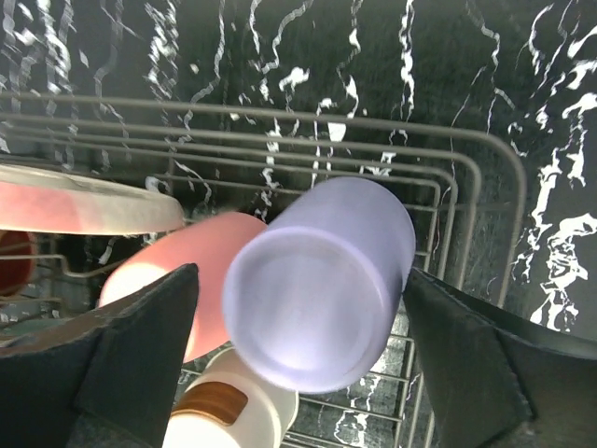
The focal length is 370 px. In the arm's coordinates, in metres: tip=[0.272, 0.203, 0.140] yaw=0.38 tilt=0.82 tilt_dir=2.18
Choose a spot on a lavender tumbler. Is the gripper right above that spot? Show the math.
Lavender tumbler: pixel (313, 288)
Where the gripper would land: (297, 275)
Offset right in the image ~ 0.012 m
Offset up in the image ~ 0.001 m
Image right, in the arm's axes = (cos(yaw), sin(yaw)) = (cos(0.38), sin(0.38)) = (0.929, 0.371)
Image up, in the arm's axes = (-sin(yaw), cos(yaw)) = (-0.371, 0.929)
Move = offset right * image right + offset up * image up = 0.012 * (0.929, 0.371) + 0.001 * (-0.371, 0.929) = (0.011, 0.005) m
Goal = tip + move = (0.272, 0.203) + (0.011, 0.005) = (0.283, 0.208) m
Length of the move = sqrt(0.011**2 + 0.005**2) = 0.012 m
Lined up (within 0.02 m)? 0.012 < 0.02, so yes
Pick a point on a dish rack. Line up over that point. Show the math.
Dish rack: pixel (245, 159)
Where the gripper would land: (297, 275)
Offset right in the image ~ -0.072 m
Offset up in the image ~ 0.061 m
Image right, in the arm's axes = (cos(yaw), sin(yaw)) = (cos(0.38), sin(0.38)) = (0.929, 0.371)
Image up, in the arm's axes = (-sin(yaw), cos(yaw)) = (-0.371, 0.929)
Move = offset right * image right + offset up * image up = -0.072 * (0.929, 0.371) + 0.061 * (-0.371, 0.929) = (-0.090, 0.030) m
Goal = tip + move = (0.272, 0.203) + (-0.090, 0.030) = (0.182, 0.233) m
Length of the move = sqrt((-0.090)**2 + 0.030**2) = 0.095 m
Lined up already (within 0.02 m)? 0.095 >= 0.02, so no
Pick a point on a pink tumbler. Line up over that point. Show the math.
Pink tumbler: pixel (210, 243)
Where the gripper would land: (297, 275)
Offset right in the image ~ -0.056 m
Offset up in the image ~ 0.008 m
Image right, in the arm's axes = (cos(yaw), sin(yaw)) = (cos(0.38), sin(0.38)) = (0.929, 0.371)
Image up, in the arm's axes = (-sin(yaw), cos(yaw)) = (-0.371, 0.929)
Move = offset right * image right + offset up * image up = -0.056 * (0.929, 0.371) + 0.008 * (-0.371, 0.929) = (-0.055, -0.013) m
Goal = tip + move = (0.272, 0.203) + (-0.055, -0.013) = (0.217, 0.190) m
Length of the move = sqrt((-0.055)**2 + (-0.013)**2) = 0.057 m
Lined up already (within 0.02 m)? 0.057 >= 0.02, so no
